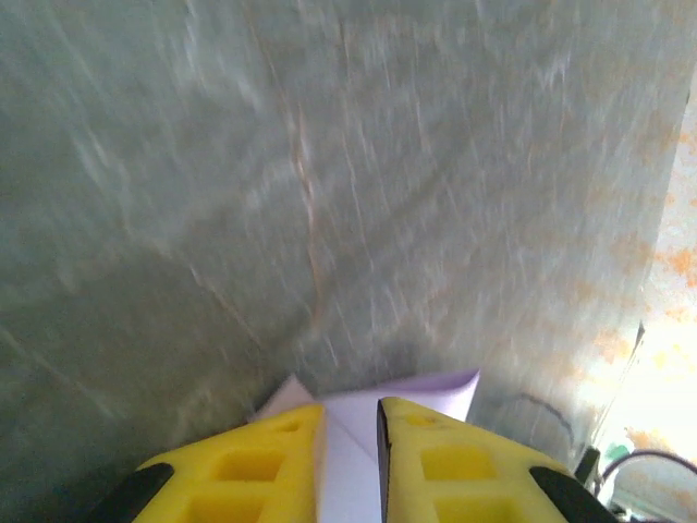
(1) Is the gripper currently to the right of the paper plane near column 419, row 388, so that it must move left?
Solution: no
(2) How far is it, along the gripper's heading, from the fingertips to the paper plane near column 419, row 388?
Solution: 2.6 cm or so.
